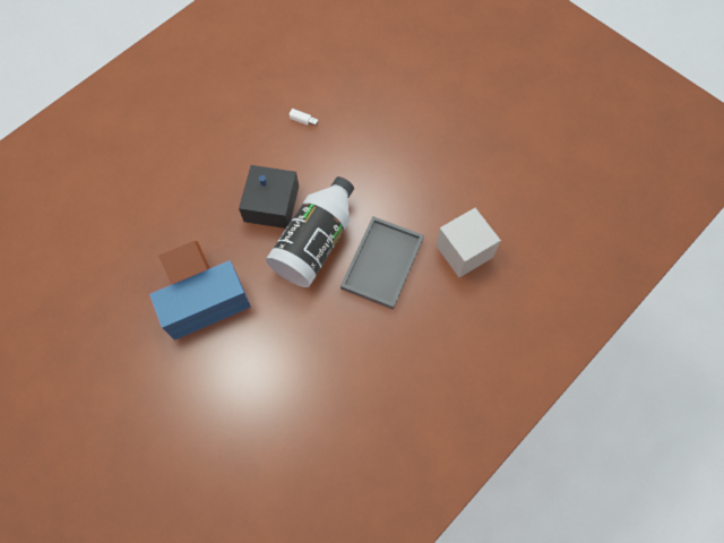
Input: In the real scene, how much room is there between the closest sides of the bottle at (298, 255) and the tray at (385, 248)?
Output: 1.0 inches
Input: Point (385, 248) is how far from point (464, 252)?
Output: 4.5 inches
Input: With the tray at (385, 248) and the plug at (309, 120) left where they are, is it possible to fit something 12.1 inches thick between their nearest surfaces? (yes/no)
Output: No
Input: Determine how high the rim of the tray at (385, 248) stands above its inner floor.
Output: 0.3 inches
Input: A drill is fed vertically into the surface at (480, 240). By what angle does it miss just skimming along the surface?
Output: 90 deg
